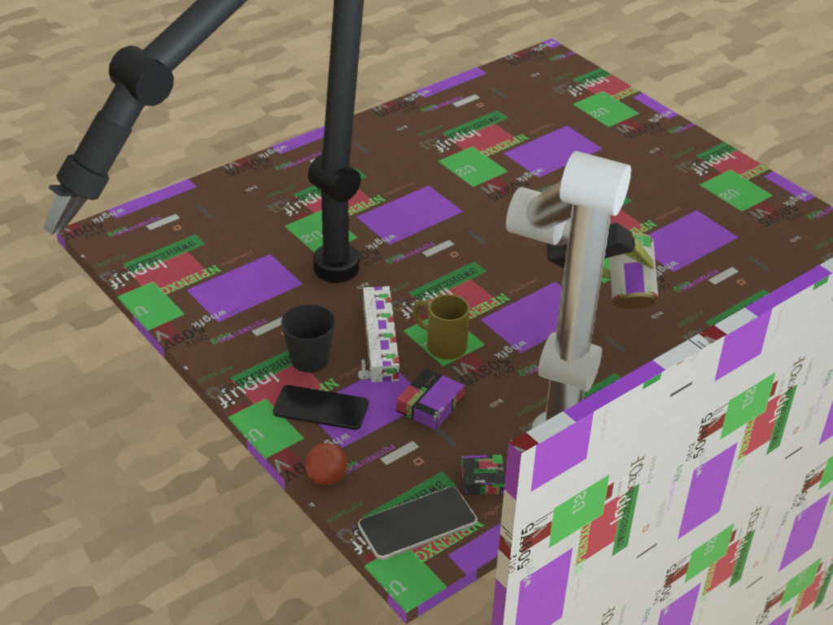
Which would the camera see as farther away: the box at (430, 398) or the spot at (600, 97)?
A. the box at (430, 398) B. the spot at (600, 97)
B
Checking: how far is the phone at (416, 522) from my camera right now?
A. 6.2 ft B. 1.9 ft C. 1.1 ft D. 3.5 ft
A
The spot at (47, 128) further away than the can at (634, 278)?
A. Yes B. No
A
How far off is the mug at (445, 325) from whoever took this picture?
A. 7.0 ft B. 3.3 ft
A
